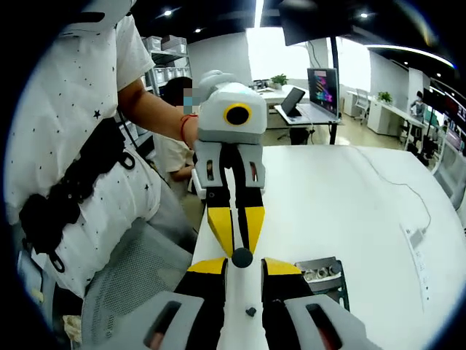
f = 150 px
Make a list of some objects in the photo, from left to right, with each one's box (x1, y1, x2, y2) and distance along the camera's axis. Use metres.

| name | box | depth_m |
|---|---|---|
| gray storage bin | [154, 68, 166, 84] | 1.460 |
| gray storage bin | [165, 68, 176, 82] | 1.726 |
| small black part | [232, 247, 253, 268] | 0.121 |
| green potted plant | [271, 74, 288, 90] | 2.354 |
| black monitor | [281, 88, 305, 116] | 0.685 |
| open laptop | [296, 69, 339, 122] | 0.655 |
| black monitor | [307, 69, 339, 115] | 0.568 |

